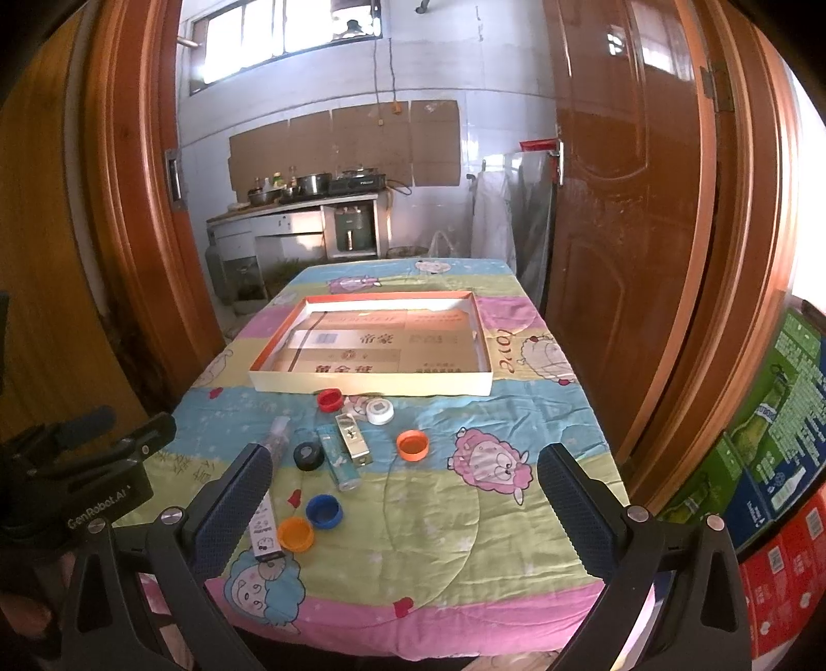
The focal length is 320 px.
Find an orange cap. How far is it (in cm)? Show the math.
Position in the image: (411, 443)
Endpoints: (397, 445), (428, 445)
Apparent size = 428 - 397 = 31 px
Physical size ≈ 3.0 cm
Distance from the camera = focal length * physical size / apparent size = 320 * 3.0 / 31 = 31.0 cm
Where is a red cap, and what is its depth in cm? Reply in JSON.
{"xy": [328, 399], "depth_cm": 36.3}
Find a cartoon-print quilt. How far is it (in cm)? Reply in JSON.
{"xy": [448, 555], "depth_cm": 20.6}
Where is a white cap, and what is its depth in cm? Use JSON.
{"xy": [380, 409], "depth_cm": 33.4}
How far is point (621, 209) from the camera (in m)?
0.574
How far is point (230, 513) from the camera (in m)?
0.070
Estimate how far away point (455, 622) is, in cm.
15.9
